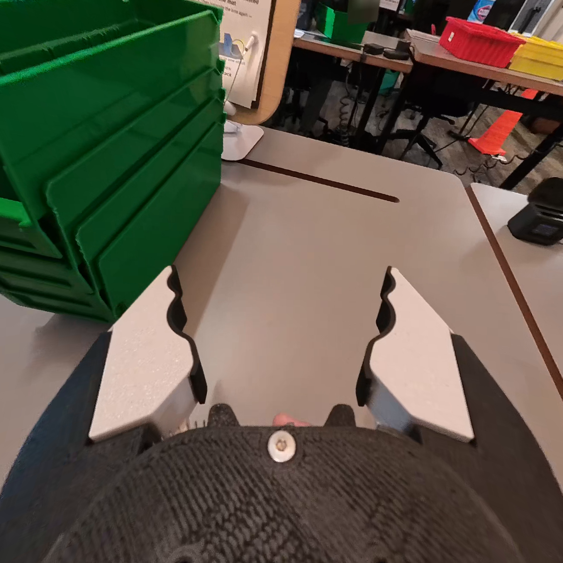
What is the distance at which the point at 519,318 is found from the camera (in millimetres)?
316

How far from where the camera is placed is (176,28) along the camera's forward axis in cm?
18.2

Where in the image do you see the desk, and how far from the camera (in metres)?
(305,259), 0.326 metres

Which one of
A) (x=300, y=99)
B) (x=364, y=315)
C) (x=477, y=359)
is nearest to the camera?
(x=477, y=359)

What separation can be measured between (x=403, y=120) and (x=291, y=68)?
1983 millimetres

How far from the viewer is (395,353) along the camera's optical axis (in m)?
0.075

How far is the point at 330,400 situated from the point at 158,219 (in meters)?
0.238

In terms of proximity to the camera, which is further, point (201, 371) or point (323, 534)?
point (201, 371)

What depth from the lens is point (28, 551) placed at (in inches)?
1.57

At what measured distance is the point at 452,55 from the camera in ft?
3.964

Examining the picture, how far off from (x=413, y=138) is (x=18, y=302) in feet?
8.665

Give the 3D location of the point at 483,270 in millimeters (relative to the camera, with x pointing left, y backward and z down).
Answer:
(-310, -362, -17)

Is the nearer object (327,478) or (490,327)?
(327,478)

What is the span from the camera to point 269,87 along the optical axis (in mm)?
332

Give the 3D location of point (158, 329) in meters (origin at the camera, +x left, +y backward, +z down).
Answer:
(0.043, -0.083, 0.017)

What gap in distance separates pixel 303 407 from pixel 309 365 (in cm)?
3.9

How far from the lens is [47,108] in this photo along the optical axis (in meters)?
0.107

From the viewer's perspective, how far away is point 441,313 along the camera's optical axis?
0.304 metres
